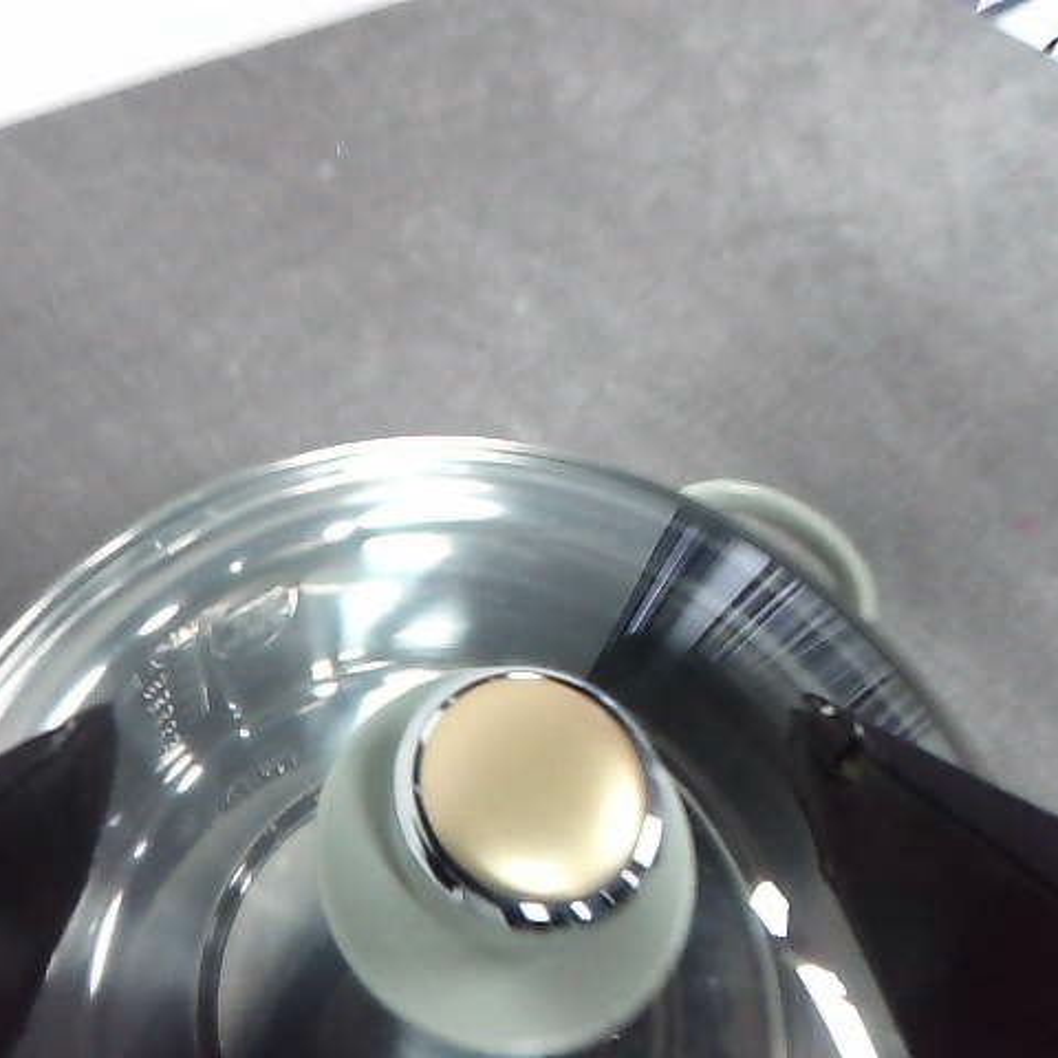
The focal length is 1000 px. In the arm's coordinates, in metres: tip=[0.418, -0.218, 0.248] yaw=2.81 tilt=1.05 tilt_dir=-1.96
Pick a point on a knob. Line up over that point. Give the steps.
Knob: at (534, 794)
Spot straight below the gripper: (435, 853)
Offset right in the picture ≈ 0.017 m
Offset up in the picture ≈ 0.010 m
Picture right, in the arm's axes = (cos(yaw), sin(yaw)) = (cos(2.81), sin(2.81)) = (-0.946, 0.326)
Picture up, in the arm's axes = (-sin(yaw), cos(yaw)) = (-0.326, -0.946)
Move = offset right * picture right + offset up * picture up = 0.017 * (-0.946, 0.326) + 0.010 * (-0.326, -0.946) = (-0.019, -0.004) m
Goal = tip + move = (0.418, -0.218) + (-0.019, -0.004) = (0.399, -0.222) m
Length of the move = sqrt((-0.019)^2 + (-0.004)^2) = 0.019 m
Lined up already (within 0.02 m)? 0.019 < 0.02, so yes
